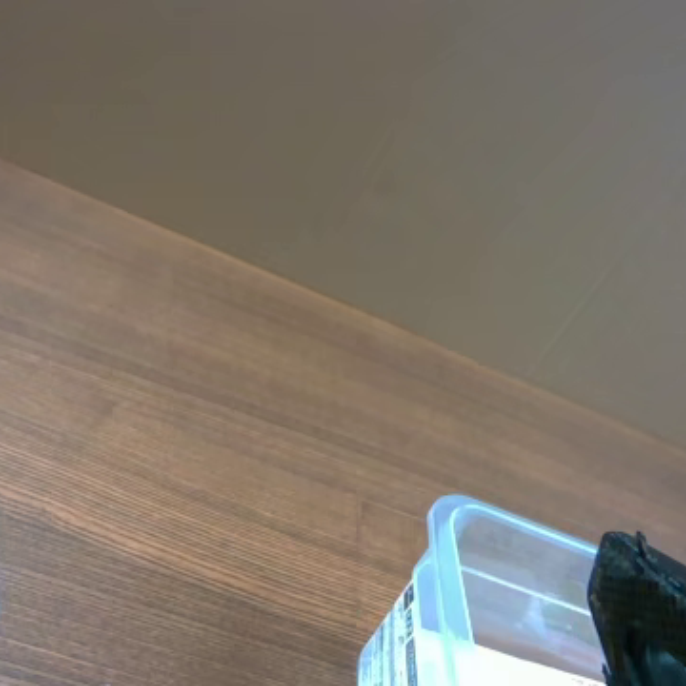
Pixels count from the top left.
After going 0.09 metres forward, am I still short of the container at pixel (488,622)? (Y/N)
Y

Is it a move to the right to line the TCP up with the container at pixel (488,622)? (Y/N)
Y

